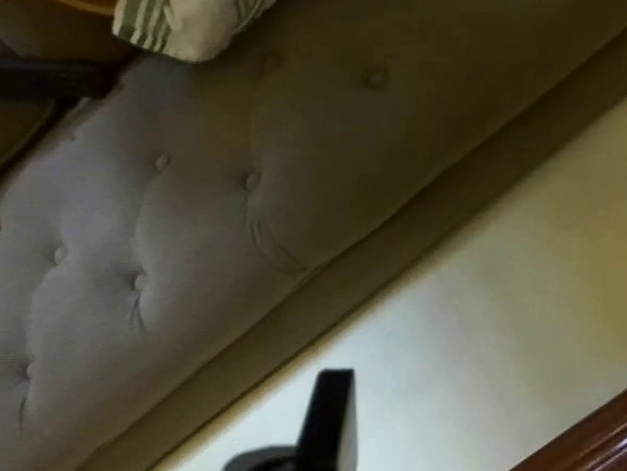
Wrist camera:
1. depth from camera for the remote at <7, 76>
Measure in mm. Answer in JSON.
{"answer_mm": 899}
2. depth from camera for the surface at <415, 349>
Measure in mm. Answer in JSON.
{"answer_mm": 723}
3. depth from camera for the surface at <293, 33>
Measure in mm. Answer in JSON.
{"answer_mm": 795}
4. depth from camera for the surface at <552, 320>
Measure in mm. Answer in JSON.
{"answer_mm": 651}
5. depth from camera for the surface at <545, 131>
Measure in mm. Answer in JSON.
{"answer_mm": 719}
6. depth from camera for the surface at <407, 430>
Measure in mm. Answer in JSON.
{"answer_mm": 680}
7. What is the depth value of the surface at <223, 130> in mm? Answer in JSON.
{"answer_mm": 794}
8. how far away is the surface at <369, 388> from the camera in this shot
Measure in mm. Answer in JSON.
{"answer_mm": 736}
